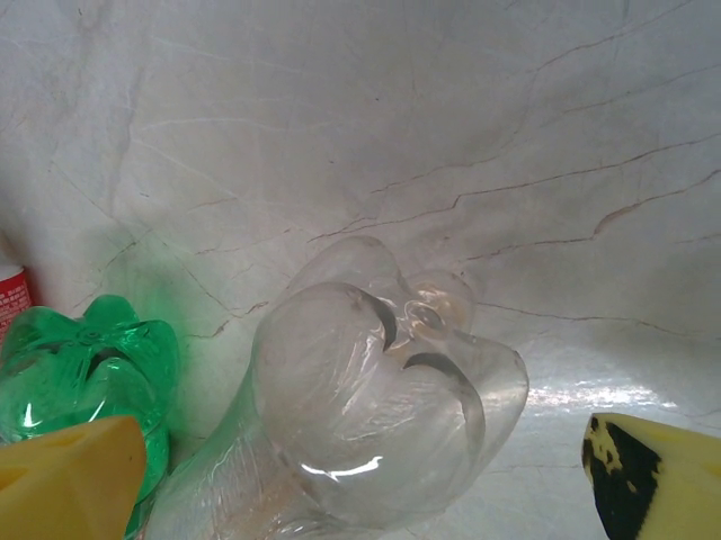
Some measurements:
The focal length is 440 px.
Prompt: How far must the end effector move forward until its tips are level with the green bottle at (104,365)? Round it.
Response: ~5 cm

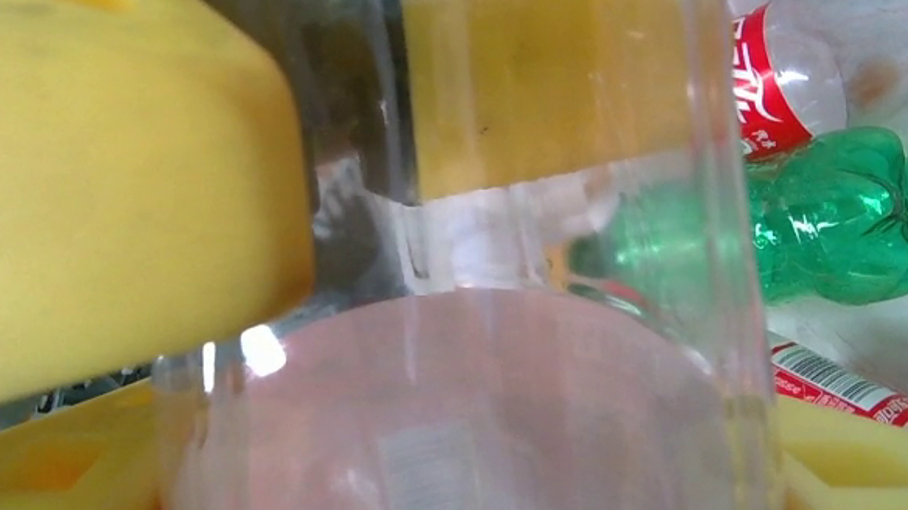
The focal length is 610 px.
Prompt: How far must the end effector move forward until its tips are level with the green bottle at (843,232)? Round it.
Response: ~11 cm

